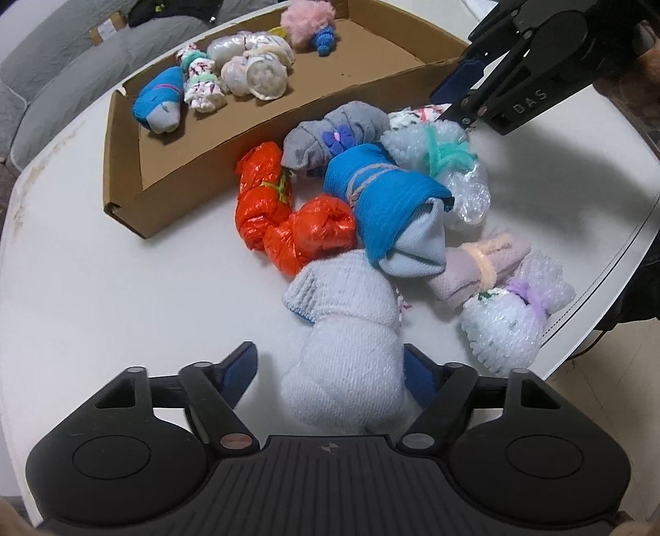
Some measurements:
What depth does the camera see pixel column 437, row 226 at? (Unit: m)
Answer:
Around 0.134 m.
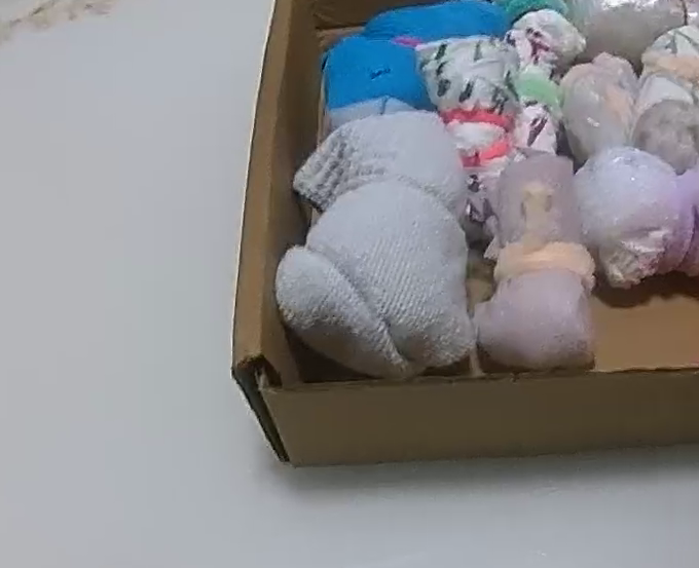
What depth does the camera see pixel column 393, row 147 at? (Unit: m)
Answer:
Around 0.225 m.
